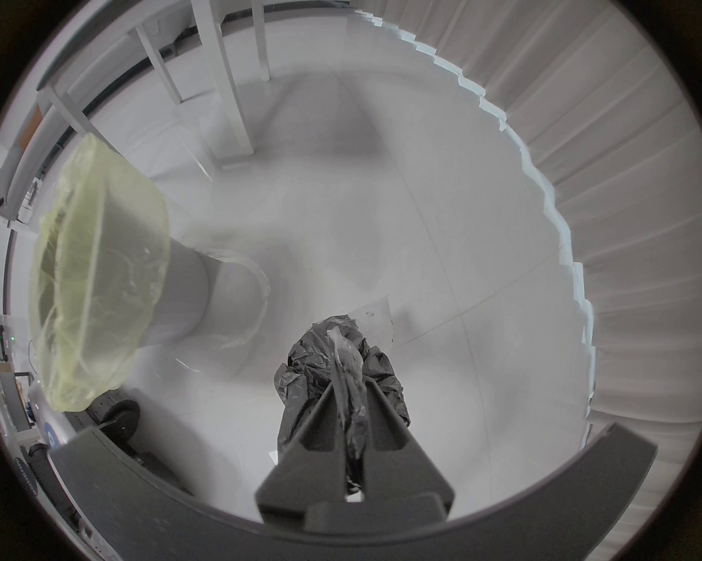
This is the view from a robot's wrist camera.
How far apart are the surface at column 185, row 194 and the surface at column 291, row 294 in real space, point to point?
[A] 218 millimetres [B] 347 millimetres
[B]
Say the depth of the surface at column 342, row 295.
[A] 341 millimetres [B] 591 millimetres
[A]
What's the range from the camera to the surface at column 441, row 355?
[A] 3751 millimetres [B] 776 millimetres [C] 353 millimetres [D] 1706 millimetres
[C]
